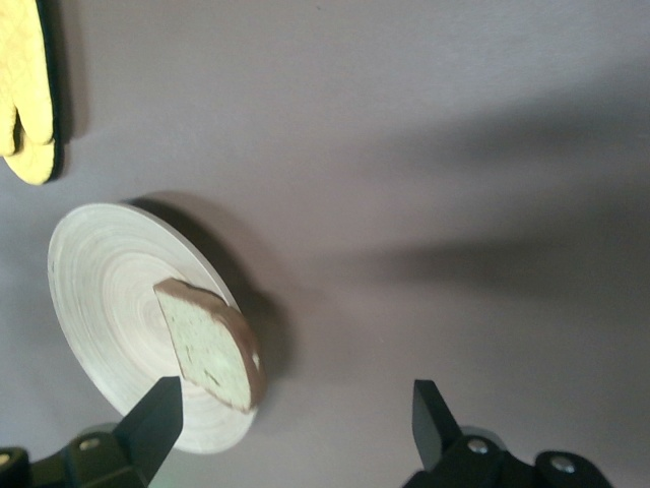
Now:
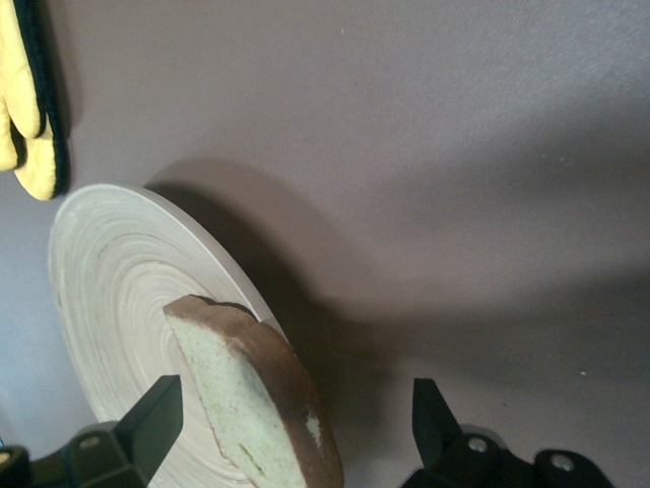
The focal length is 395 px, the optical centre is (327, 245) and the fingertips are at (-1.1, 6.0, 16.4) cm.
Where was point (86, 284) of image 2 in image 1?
[80, 258]
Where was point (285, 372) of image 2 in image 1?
[244, 334]
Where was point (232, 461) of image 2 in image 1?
[193, 381]
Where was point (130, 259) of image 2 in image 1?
[124, 248]
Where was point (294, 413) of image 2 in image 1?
[247, 353]
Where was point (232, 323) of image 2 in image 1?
[214, 306]
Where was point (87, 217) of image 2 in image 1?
[91, 218]
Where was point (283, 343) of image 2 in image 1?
[242, 318]
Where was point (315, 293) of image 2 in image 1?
[255, 286]
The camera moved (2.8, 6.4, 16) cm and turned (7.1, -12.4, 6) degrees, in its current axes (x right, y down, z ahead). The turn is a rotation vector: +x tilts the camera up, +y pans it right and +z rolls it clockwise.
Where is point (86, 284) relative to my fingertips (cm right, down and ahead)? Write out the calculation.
In image 1: (80, 258)
Lens distortion: small
Without the rotation = (80, 258) rotated by (-7.1, 12.4, -6) degrees = (188, 323)
Disparity in x = 188 - 86 = 102 px
Pixels from centre = 188 - 327 = -139 px
Depth = (focal length * move right - pixels from centre * move ahead) / disparity = (395 * 2.8 - (-139) * 16) / 102 = (1106 - (-2224)) / 102 = 3330 / 102 = 32.6 cm
Right of the camera: about -20.1 cm
Down from the camera: about 3.2 cm
From the fingertips = (right, down, depth) - fingertips = (-20.1, 3.2, 32.6) - (-1.1, 6.0, 16.4) = (-19.0, -2.8, 16.2) cm
Would closing now pinch that exact spot? no
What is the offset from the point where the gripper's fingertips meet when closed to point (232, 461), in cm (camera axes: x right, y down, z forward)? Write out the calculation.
In image 1: (193, 381)
Lens distortion: small
Without the rotation = (193, 381) rotated by (-7.1, 12.4, -6) degrees = (296, 440)
Disparity in x = 296 - 232 = 64 px
Pixels from centre = 296 - 327 = -31 px
Depth = (focal length * move right - pixels from centre * move ahead) / disparity = (395 * 2.8 - (-31) * 16) / 64 = (1106 - (-496)) / 64 = 1602 / 64 = 25.0 cm
Right of the camera: about -6.2 cm
Down from the camera: about 13.8 cm
From the fingertips = (right, down, depth) - fingertips = (-6.2, 13.8, 25.0) - (-1.1, 6.0, 16.4) = (-5.1, 7.8, 8.6) cm
Would closing now pinch that exact spot? no
